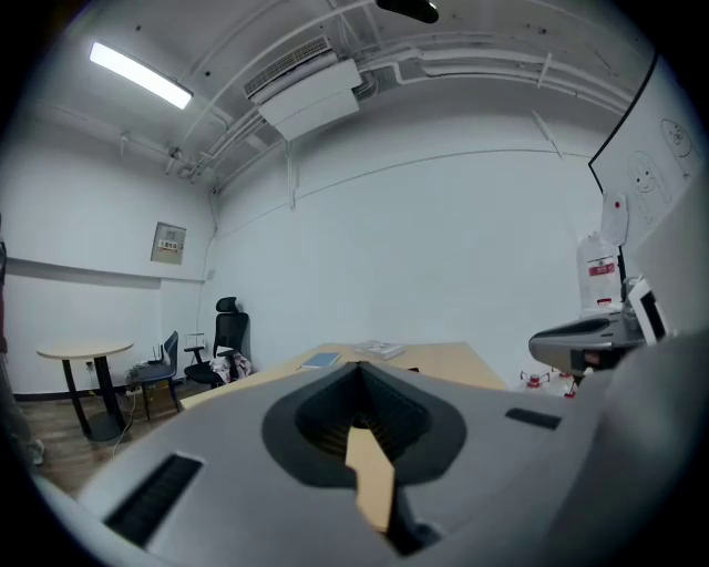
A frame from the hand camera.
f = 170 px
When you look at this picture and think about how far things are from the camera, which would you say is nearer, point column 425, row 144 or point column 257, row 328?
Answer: Point column 425, row 144.
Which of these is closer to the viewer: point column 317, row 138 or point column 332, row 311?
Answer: Point column 332, row 311.
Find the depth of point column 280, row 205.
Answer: About 5.3 feet.
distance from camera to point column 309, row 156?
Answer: About 5.0 feet.
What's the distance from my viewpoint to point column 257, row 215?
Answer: About 5.7 feet.
